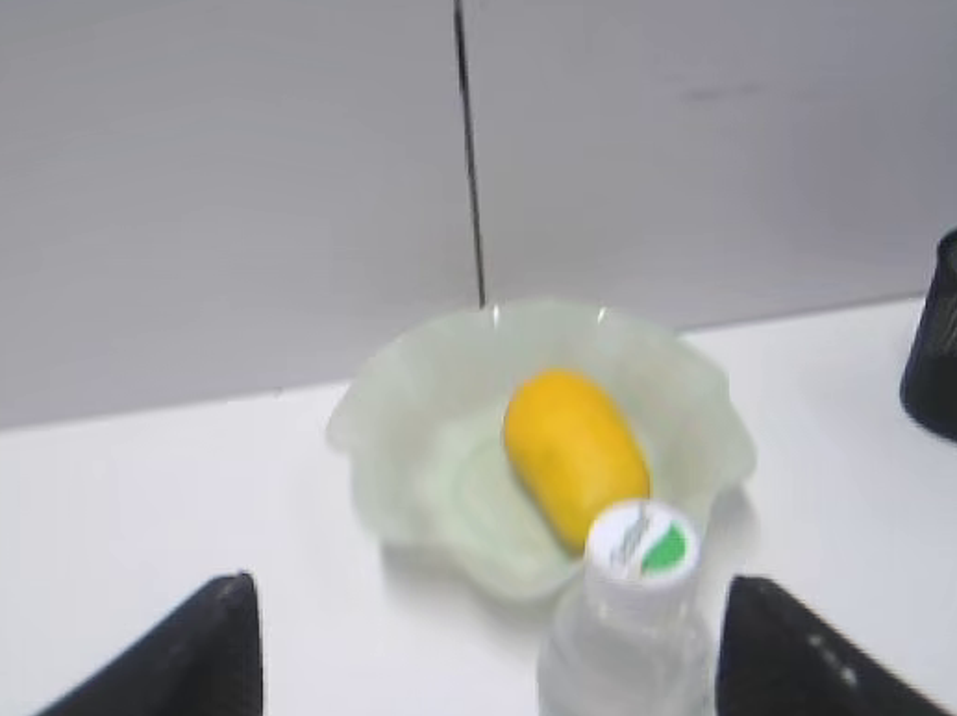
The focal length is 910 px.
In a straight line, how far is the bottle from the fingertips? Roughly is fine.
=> Roughly 144 mm
